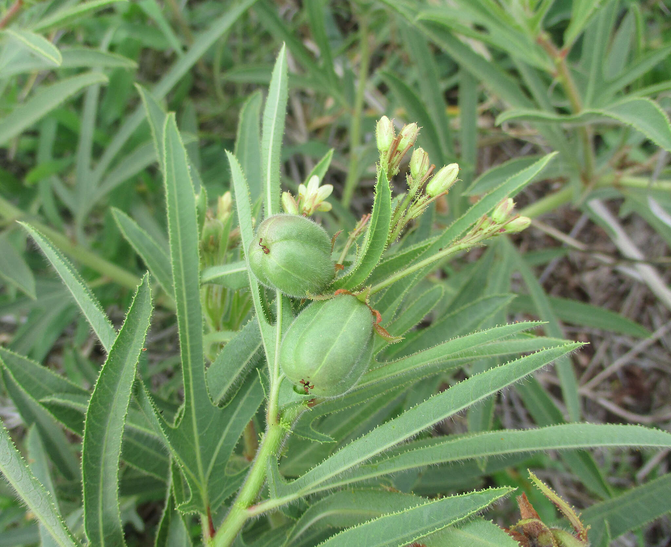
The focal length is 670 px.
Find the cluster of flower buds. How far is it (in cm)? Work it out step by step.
Pixel: (416, 182)
Edges: (393, 241), (415, 124)
Apparent size = √((415 - 393)² + (241 - 124)²) = 119 px
Actual size ≈ 2.9 cm
Depth = focal length · actual size / apparent size = 670 · 2.9 / 119 = 16.3 cm
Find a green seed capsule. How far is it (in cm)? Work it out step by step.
Pixel: (328, 346)
Edges: (301, 390), (359, 300)
Apparent size = √((359 - 301)² + (390 - 300)²) = 107 px
Actual size ≈ 2.4 cm
Depth = focal length · actual size / apparent size = 670 · 2.4 / 107 = 15.0 cm
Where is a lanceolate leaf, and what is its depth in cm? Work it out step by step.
Pixel: (421, 418)
Edges: (278, 493), (576, 343)
Apparent size = √((576 - 278)² + (493 - 343)²) = 334 px
Actual size ≈ 8.0 cm
Depth = focal length · actual size / apparent size = 670 · 8.0 / 334 = 16.0 cm
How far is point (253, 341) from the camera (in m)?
0.19
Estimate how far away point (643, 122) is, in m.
0.23
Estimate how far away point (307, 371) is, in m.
0.15
